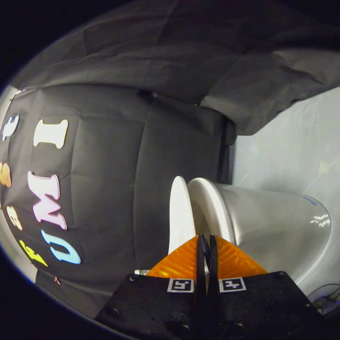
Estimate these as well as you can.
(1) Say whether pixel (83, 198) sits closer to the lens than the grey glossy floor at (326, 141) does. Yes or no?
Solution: no
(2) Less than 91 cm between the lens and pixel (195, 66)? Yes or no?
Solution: yes
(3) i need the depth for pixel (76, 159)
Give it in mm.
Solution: about 687 mm
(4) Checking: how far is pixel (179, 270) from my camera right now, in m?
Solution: about 0.079 m
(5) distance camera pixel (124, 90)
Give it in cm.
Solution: about 69.8 cm
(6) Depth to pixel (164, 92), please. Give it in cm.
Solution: about 71.0 cm
